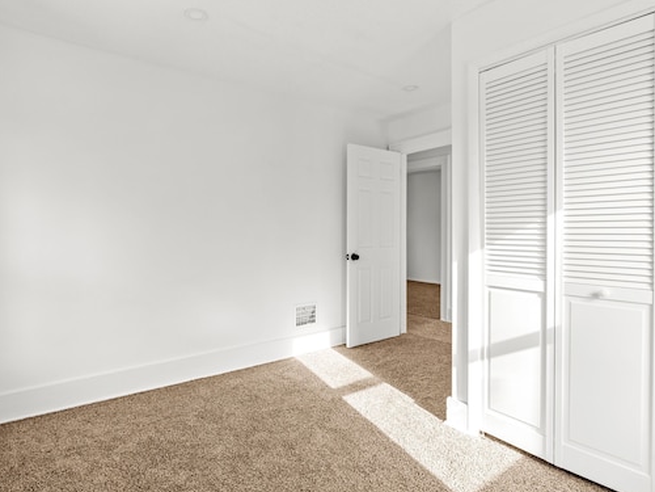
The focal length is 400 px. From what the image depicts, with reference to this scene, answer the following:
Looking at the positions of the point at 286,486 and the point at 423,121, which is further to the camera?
the point at 423,121

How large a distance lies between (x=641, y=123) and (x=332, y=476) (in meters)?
2.13

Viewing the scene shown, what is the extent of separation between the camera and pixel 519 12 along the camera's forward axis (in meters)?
2.19

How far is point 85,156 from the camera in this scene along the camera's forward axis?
105 inches

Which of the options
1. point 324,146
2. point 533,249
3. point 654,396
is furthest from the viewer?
point 324,146

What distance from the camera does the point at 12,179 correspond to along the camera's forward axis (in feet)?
7.89

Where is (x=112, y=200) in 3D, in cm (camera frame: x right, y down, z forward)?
(-157, -33, 280)

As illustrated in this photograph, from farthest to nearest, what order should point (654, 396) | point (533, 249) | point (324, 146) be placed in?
point (324, 146), point (533, 249), point (654, 396)

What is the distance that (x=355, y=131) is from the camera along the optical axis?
437 centimetres

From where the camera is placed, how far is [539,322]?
2.19m

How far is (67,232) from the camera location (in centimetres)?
261

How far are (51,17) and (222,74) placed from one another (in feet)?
4.02

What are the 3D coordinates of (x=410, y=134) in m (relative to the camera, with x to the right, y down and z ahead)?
(0.90, -1.23, 4.48)

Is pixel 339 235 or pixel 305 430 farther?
pixel 339 235

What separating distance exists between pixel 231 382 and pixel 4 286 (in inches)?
67.3

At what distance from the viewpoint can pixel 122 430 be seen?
7.78ft

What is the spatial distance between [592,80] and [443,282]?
3898mm

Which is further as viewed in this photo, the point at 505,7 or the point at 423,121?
the point at 423,121

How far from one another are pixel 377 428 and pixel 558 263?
1.39m

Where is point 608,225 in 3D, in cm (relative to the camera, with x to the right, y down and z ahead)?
(127, -10, 194)

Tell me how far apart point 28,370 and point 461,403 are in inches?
109

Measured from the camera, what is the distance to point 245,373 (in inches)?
134

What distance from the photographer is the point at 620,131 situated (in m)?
1.88
